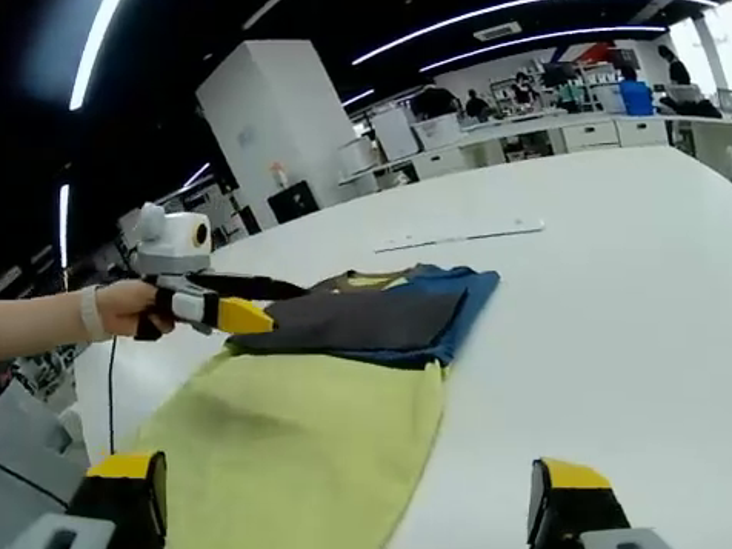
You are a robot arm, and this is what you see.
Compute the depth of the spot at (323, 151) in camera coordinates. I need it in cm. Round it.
Depth: 297 cm.
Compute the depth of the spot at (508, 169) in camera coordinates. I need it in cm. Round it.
Depth: 81 cm.
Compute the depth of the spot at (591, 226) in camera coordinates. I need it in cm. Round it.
Depth: 36 cm.
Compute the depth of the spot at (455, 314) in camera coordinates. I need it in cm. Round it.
Depth: 29 cm.
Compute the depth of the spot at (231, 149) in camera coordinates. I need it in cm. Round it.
Depth: 313 cm.
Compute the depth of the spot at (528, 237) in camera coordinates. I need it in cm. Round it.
Depth: 40 cm.
